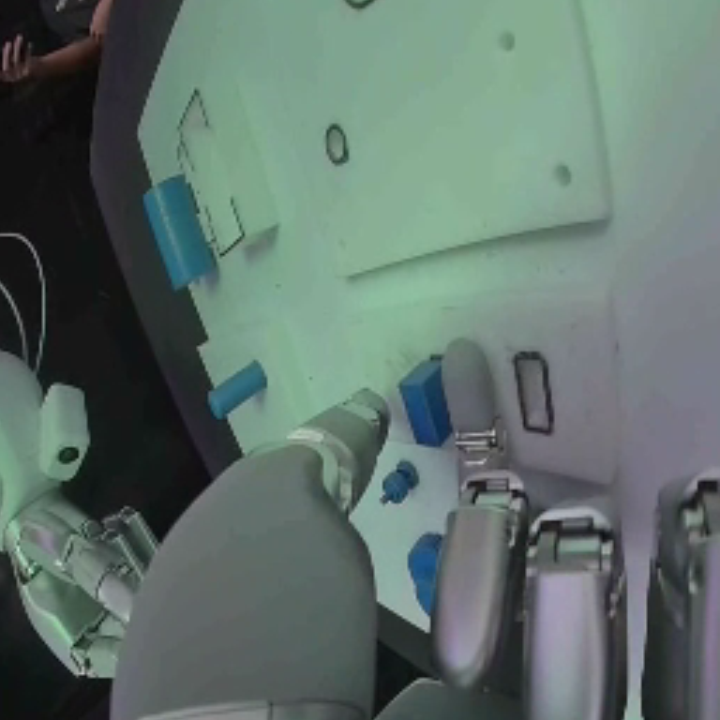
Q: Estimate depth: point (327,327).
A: 20.2cm
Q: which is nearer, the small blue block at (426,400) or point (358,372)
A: the small blue block at (426,400)
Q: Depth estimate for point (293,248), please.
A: 19.8cm
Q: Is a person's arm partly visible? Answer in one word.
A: Yes
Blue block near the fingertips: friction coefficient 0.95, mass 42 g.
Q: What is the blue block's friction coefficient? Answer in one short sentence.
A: The blue block's friction coefficient is 0.95.
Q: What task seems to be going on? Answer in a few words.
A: Grasping a blue block
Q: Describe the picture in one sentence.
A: A robot hand reaches toward a blue block on a pale surface with other blue objects and black outlined shapes, while another robot hand and part of a person are visible at the left.
